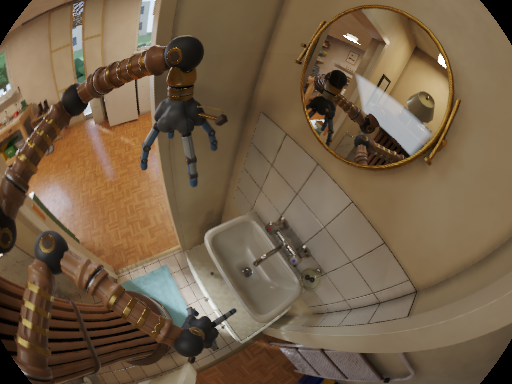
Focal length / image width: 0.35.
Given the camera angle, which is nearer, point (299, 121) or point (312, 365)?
point (299, 121)

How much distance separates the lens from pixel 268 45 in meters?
0.49

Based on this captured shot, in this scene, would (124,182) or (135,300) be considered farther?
(124,182)

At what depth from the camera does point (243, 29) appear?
1.312 ft

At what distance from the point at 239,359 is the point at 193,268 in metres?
0.98

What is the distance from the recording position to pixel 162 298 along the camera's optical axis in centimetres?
119.0

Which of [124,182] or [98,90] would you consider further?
[124,182]

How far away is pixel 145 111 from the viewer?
2627mm

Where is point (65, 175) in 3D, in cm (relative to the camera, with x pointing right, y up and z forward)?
(-269.7, 23.4, 146.4)

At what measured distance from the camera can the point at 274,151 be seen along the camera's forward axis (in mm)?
669

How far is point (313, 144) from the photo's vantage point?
0.52 metres

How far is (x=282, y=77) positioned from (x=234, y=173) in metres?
0.60

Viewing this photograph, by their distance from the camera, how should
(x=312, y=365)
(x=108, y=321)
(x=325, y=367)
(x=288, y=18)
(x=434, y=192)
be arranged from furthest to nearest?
1. (x=312, y=365)
2. (x=325, y=367)
3. (x=108, y=321)
4. (x=288, y=18)
5. (x=434, y=192)

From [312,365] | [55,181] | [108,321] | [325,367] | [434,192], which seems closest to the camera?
[434,192]

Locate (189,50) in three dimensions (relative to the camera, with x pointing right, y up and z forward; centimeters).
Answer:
(-12.1, 25.8, 23.6)

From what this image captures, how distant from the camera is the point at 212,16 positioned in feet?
1.05

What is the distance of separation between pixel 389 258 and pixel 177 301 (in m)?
1.53

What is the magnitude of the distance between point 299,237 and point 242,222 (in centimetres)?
30.6

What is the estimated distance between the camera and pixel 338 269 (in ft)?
1.89

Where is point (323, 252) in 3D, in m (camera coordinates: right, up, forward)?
(0.258, -0.231, 0.619)

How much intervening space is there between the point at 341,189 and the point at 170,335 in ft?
1.97

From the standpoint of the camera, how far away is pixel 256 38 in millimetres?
449

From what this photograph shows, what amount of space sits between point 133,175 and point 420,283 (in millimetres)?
2573
